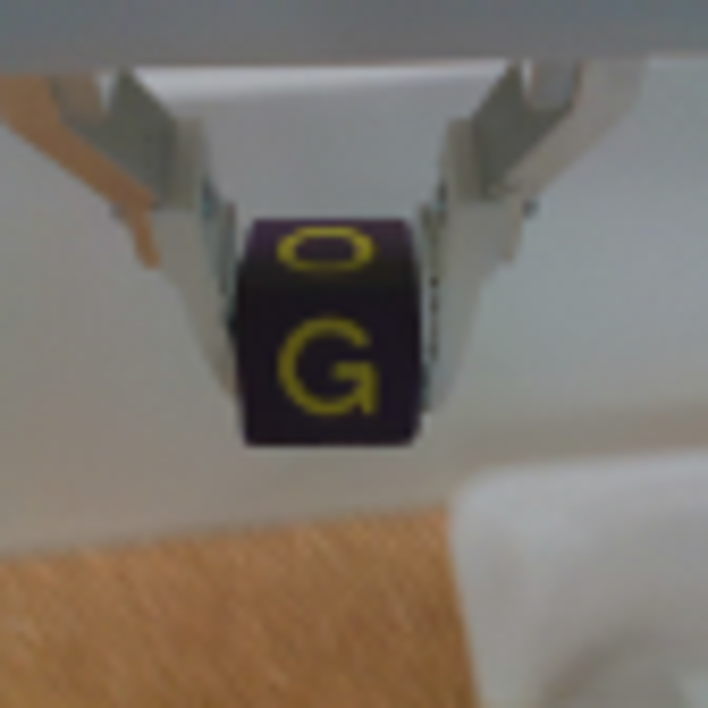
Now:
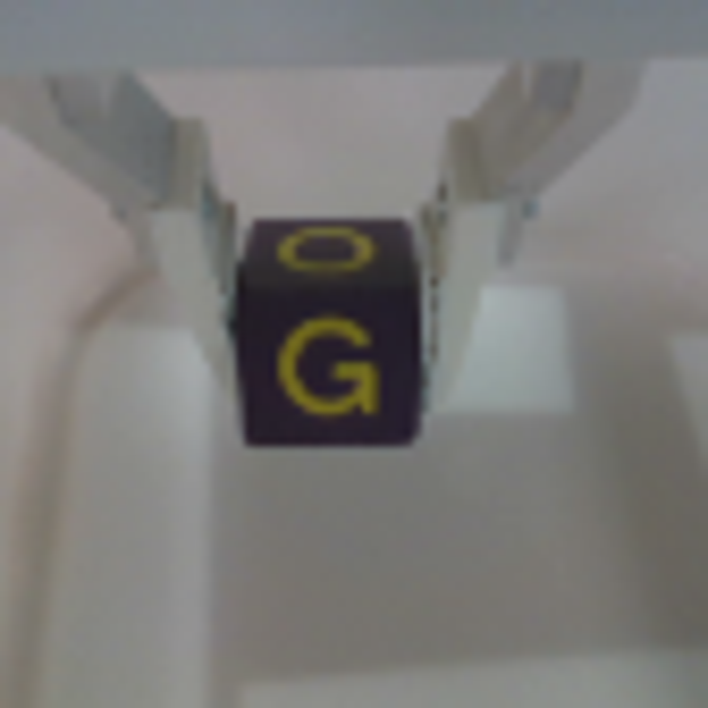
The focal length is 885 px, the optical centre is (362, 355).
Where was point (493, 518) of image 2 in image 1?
out of view
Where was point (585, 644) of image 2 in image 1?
out of view
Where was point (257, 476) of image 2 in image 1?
out of view
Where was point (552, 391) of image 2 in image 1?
out of view
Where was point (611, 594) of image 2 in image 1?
out of view
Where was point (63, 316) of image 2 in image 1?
out of view
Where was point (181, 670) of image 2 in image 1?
out of view
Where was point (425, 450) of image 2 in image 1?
out of view
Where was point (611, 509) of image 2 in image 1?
out of view
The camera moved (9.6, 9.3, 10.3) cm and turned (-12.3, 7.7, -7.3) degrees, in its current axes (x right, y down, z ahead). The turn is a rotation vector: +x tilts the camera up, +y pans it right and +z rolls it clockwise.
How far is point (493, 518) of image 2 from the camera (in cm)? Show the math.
Match in image 1: out of view, so can't triangulate
Estimated depth ≈ 25.9 cm
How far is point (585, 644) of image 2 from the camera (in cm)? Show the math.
Match in image 1: out of view, so can't triangulate
Estimated depth ≈ 24.3 cm
